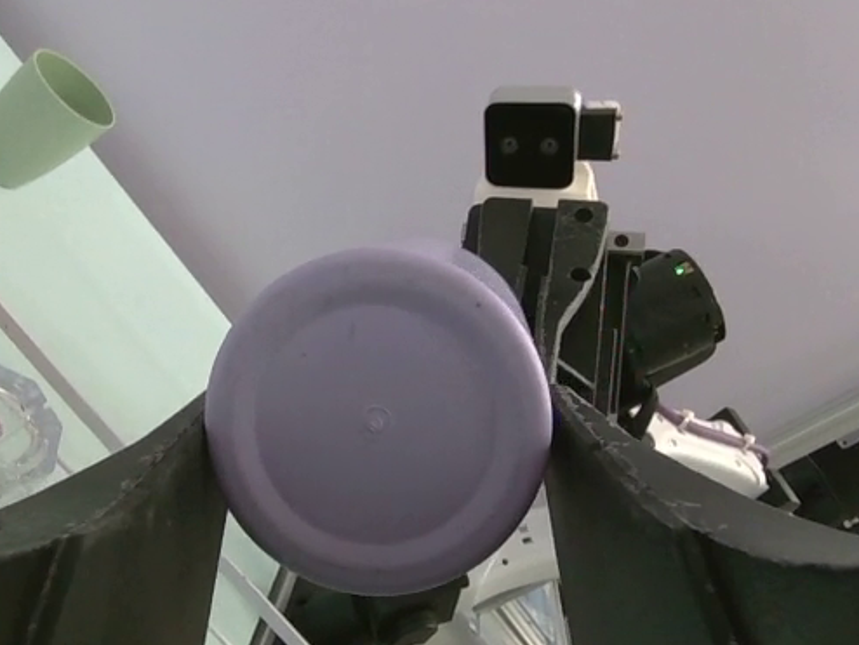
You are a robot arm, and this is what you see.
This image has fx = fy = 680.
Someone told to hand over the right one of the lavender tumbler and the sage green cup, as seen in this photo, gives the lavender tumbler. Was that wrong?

no

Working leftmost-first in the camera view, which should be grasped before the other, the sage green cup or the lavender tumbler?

the sage green cup

